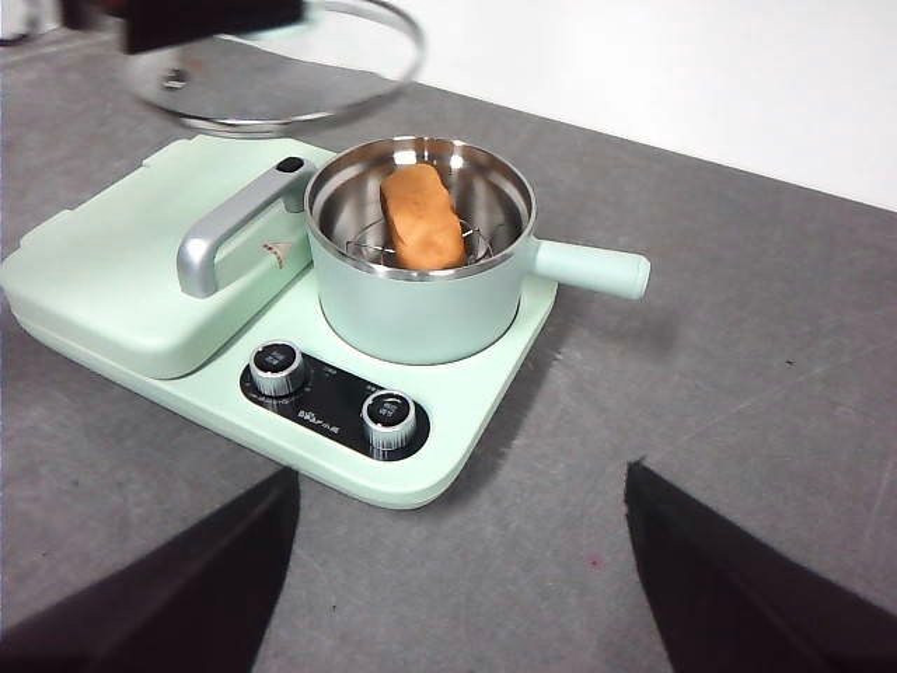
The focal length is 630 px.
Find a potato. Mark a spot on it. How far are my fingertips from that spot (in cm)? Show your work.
Where the fingertips would meet: pixel (464, 486), depth ≈ 12.3 cm
Potato: pixel (422, 215), depth ≈ 42.3 cm
Forward = object depth - fingertip depth = 42.3 - 12.3 = 30.0 cm
Right of the fingertips ≈ -2.6 cm
Down from the fingertips ≈ -11.0 cm
Distance = √(forward² + right² + down²) = √(30.0² + (-2.6)² + (-11.0)²) = 32.1 cm
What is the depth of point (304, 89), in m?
0.813
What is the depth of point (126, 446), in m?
0.445
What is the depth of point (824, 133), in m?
0.676
